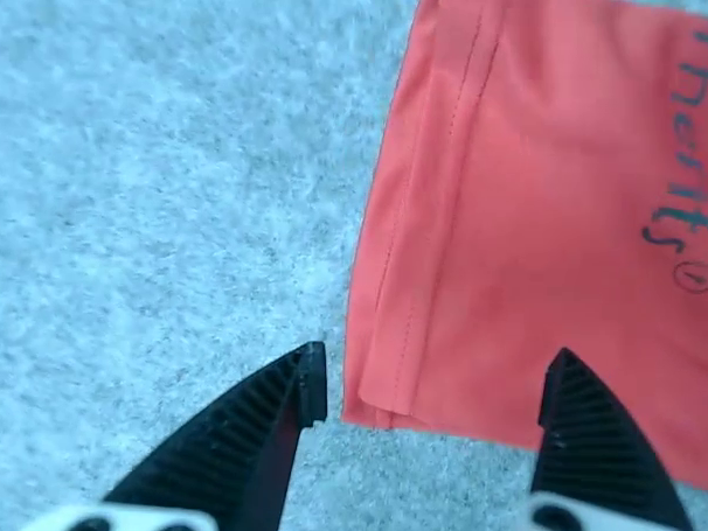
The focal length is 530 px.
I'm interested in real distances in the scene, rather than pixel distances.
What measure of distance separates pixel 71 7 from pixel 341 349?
138 mm

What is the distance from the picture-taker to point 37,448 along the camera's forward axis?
0.20 meters

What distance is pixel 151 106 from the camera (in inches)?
6.60

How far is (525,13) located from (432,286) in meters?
0.09

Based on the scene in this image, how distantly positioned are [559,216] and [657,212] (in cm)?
3.0

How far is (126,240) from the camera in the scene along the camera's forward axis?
0.18 m

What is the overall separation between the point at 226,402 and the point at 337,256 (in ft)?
0.27

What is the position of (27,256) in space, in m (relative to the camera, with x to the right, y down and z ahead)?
(-0.111, -0.003, 0.180)

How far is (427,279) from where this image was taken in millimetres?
178

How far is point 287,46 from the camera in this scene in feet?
0.53

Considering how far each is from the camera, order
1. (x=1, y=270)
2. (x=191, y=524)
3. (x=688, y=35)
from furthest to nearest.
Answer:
(x=1, y=270), (x=688, y=35), (x=191, y=524)

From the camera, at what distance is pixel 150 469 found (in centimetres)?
8.6

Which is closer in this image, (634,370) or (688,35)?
(688,35)

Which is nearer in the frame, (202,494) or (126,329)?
(202,494)

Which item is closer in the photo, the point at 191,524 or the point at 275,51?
the point at 191,524

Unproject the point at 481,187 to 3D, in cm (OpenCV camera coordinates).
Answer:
(4.1, -2.5, 17.1)

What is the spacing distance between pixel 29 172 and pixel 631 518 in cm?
18.7

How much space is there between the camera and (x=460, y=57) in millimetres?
162

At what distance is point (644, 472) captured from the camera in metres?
0.09

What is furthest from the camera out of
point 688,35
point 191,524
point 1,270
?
point 1,270

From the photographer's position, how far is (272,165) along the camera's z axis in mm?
171

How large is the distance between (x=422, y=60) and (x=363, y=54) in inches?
0.70

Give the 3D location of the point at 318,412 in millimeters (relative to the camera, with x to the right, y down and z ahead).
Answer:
(-8, 34, 123)
